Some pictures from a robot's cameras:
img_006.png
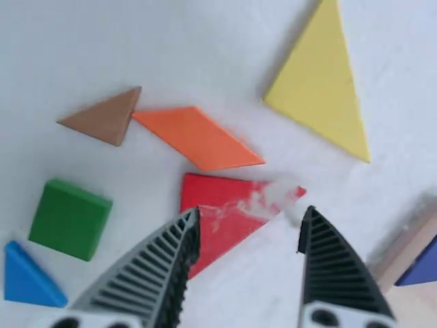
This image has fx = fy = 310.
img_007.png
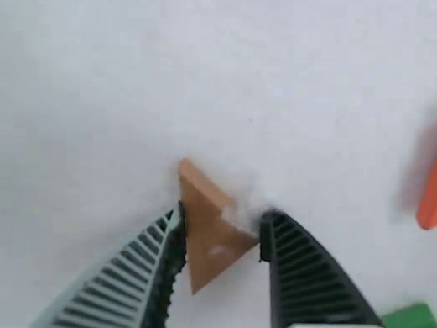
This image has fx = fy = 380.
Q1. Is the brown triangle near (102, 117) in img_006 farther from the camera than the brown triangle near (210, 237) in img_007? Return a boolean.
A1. True

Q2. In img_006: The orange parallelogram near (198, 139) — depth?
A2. 17cm.

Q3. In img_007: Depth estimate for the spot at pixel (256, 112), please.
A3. 11cm.

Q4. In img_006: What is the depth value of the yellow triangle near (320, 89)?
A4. 17cm.

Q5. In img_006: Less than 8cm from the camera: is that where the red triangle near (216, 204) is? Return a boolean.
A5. False

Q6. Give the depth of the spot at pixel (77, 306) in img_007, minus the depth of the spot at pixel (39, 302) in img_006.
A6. -9cm.

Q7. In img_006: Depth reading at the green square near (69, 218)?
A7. 17cm.

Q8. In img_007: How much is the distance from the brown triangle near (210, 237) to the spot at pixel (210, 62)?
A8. 5cm.

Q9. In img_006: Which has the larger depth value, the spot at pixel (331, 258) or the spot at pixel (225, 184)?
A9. The spot at pixel (225, 184).

